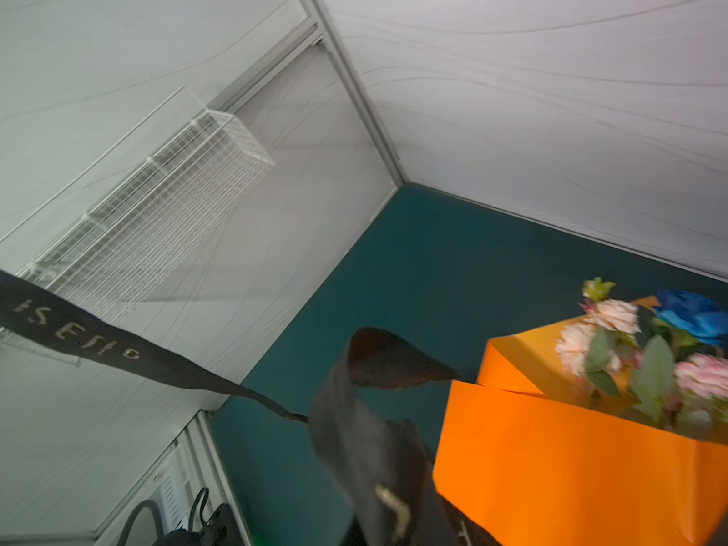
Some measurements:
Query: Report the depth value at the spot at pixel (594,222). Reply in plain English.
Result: Approximately 482 millimetres.
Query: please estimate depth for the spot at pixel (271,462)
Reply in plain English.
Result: Maybe 590 millimetres.
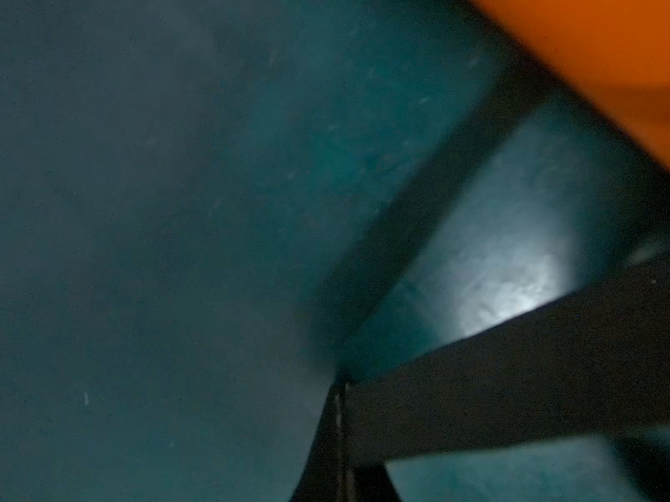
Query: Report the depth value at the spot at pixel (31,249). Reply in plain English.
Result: Approximately 106 millimetres.
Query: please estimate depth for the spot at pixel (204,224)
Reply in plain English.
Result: Maybe 91 millimetres.
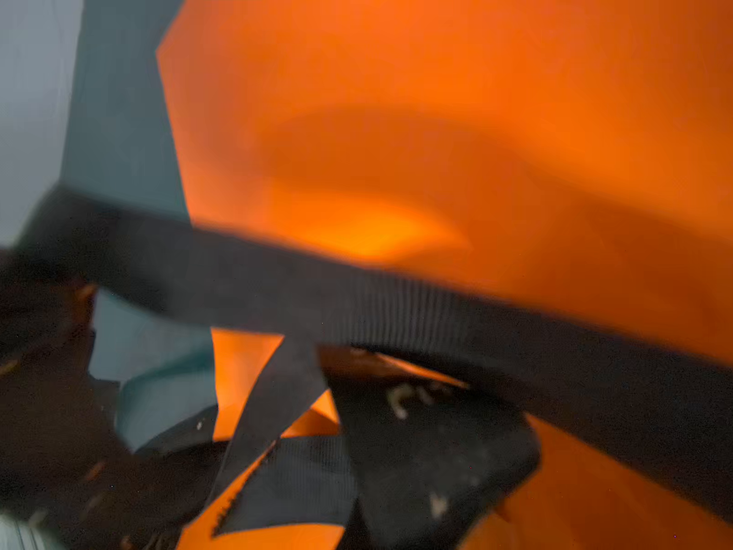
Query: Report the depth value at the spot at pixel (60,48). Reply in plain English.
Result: Approximately 445 millimetres.
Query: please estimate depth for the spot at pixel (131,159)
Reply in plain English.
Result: Maybe 281 millimetres.
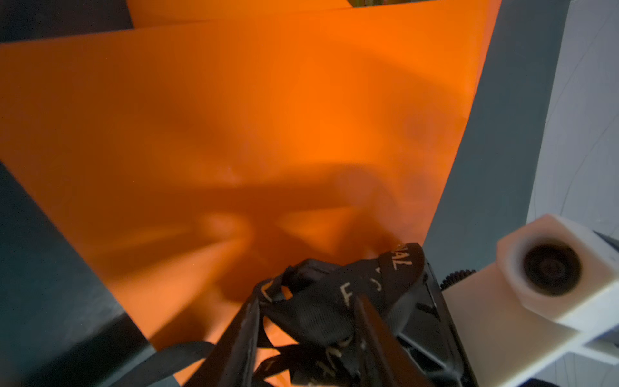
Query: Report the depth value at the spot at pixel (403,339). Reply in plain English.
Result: Approximately 103 millimetres.
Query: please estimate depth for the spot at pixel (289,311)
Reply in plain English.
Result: Maybe 99 millimetres.
